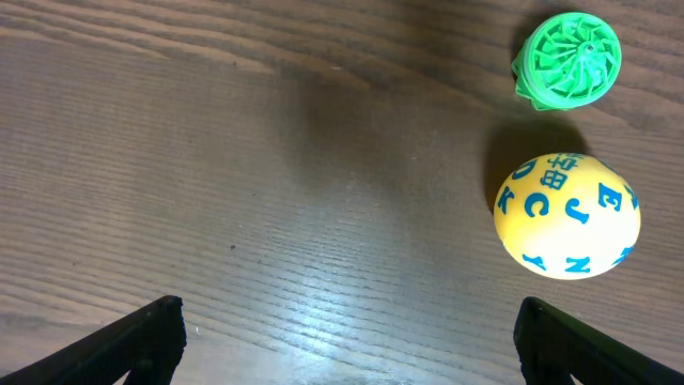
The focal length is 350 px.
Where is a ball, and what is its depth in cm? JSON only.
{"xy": [566, 203], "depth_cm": 15.7}
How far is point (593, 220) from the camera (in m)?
0.15
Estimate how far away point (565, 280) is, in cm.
21.8
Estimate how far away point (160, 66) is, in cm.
23.0
